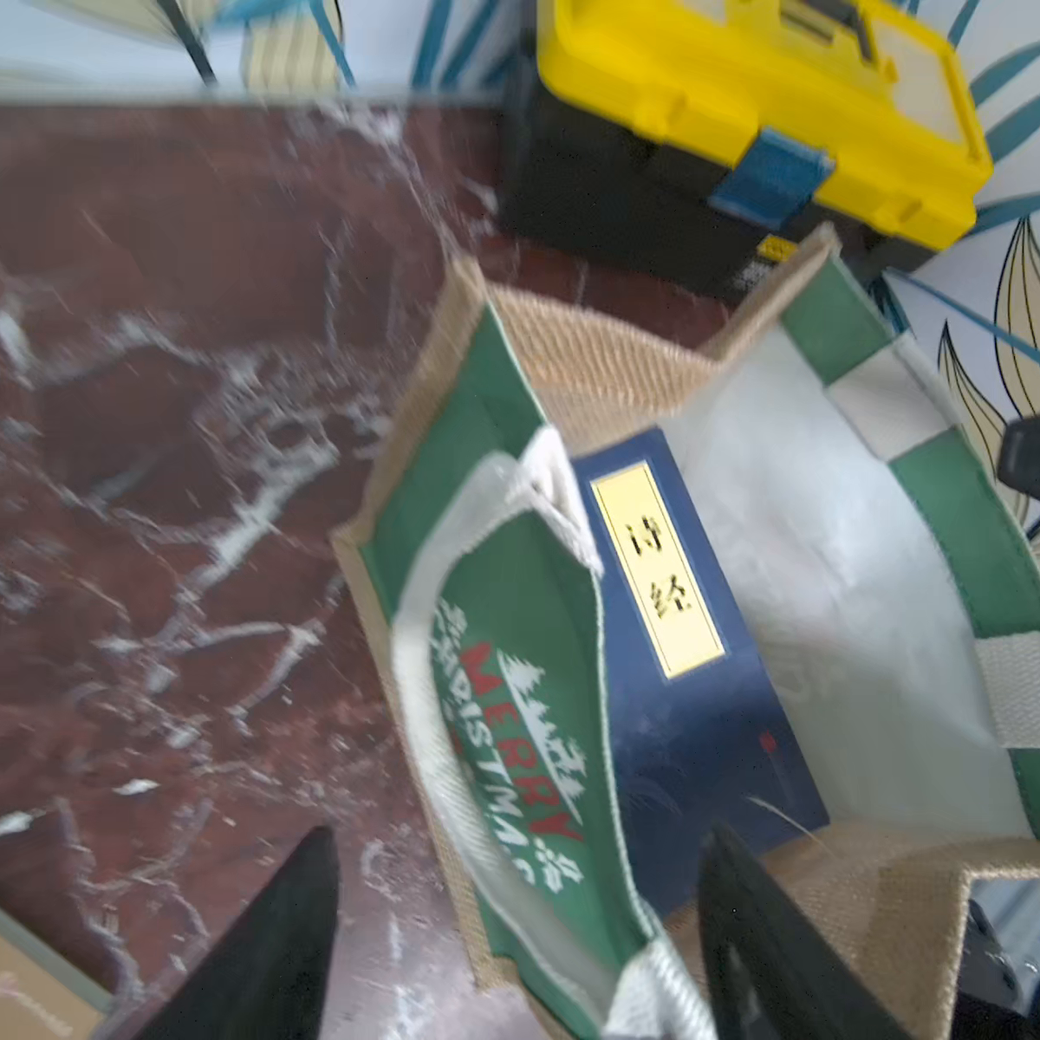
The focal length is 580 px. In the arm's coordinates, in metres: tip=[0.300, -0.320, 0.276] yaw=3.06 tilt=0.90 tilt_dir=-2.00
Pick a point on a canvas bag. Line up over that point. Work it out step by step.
Canvas bag: at (953, 720)
Going straight down, the gripper lands at: (331, 779)
Error right in the image ≈ 0.229 m
Error up in the image ≈ 0.024 m
Image right, in the arm's axes = (cos(yaw), sin(yaw)) = (cos(3.06), sin(3.06)) = (-0.997, 0.082)
Image up, in the arm's axes = (-sin(yaw), cos(yaw)) = (-0.082, -0.997)
Move = error right * image right + error up * image up = 0.229 * (-0.997, 0.082) + 0.024 * (-0.082, -0.997) = (-0.230, -0.005) m
Goal = tip + move = (0.300, -0.320) + (-0.230, -0.005) = (0.070, -0.325) m
Length of the move = sqrt((-0.230)^2 + (-0.005)^2) = 0.230 m
Lined up before moving (within 0.02 m)? 0.230 >= 0.02, so no
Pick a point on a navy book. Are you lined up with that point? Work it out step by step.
Navy book: at (705, 749)
Going straight down, the gripper lands at: (331, 779)
Error right in the image ≈ 0.143 m
Error up in the image ≈ 0.014 m
Image right, in the arm's axes = (cos(yaw), sin(yaw)) = (cos(3.06), sin(3.06)) = (-0.997, 0.082)
Image up, in the arm's axes = (-sin(yaw), cos(yaw)) = (-0.082, -0.997)
Move = error right * image right + error up * image up = 0.143 * (-0.997, 0.082) + 0.014 * (-0.082, -0.997) = (-0.144, -0.002) m
Goal = tip + move = (0.300, -0.320) + (-0.144, -0.002) = (0.156, -0.322) m
Length of the move = sqrt((-0.144)^2 + (-0.002)^2) = 0.144 m
Lined up (within 0.02 m)? 0.144 >= 0.02, so no
